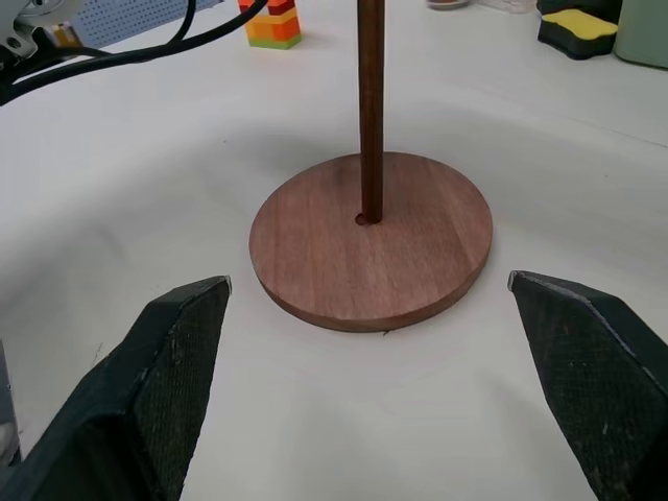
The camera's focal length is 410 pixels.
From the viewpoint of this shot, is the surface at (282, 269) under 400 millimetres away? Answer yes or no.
yes

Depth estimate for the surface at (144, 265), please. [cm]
25.9

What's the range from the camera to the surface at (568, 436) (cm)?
7.7

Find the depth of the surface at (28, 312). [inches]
9.8

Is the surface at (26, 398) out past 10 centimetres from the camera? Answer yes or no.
yes

